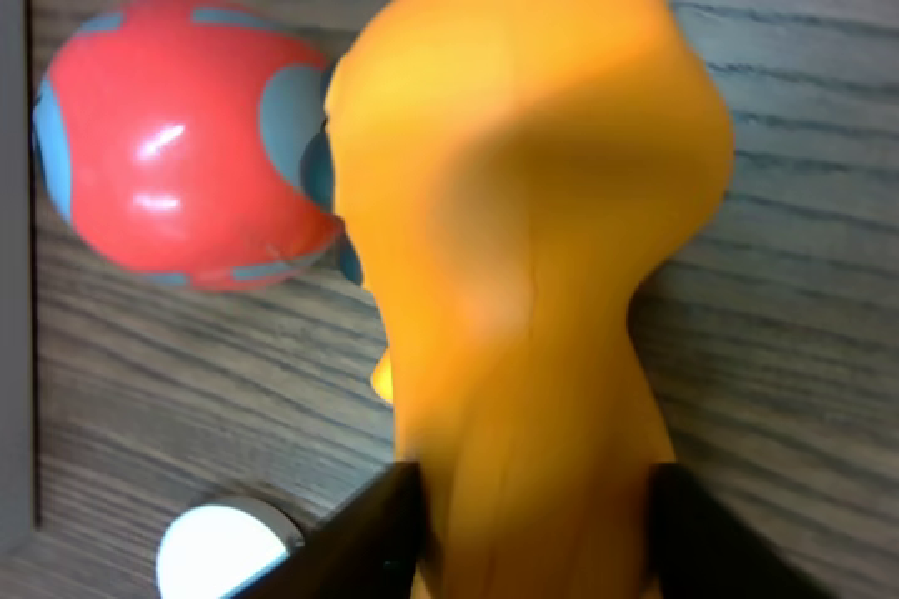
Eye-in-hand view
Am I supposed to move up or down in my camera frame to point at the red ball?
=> Looks like up.
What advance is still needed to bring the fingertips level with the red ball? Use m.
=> Still 0.022 m.
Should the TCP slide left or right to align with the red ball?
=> Left for the red ball.
